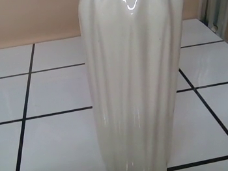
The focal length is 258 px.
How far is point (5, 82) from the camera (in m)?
0.36
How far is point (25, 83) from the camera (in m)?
0.35
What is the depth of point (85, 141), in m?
0.25
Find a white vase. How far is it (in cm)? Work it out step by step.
Pixel: (129, 61)
Endpoints: (85, 60), (179, 56)
Span in the image = √((179 - 85)² + (60 - 56)²) = 94 px
True span ≈ 5.3 cm
Depth = focal length · true span / span in the image = 258 · 5.3 / 94 = 14.5 cm
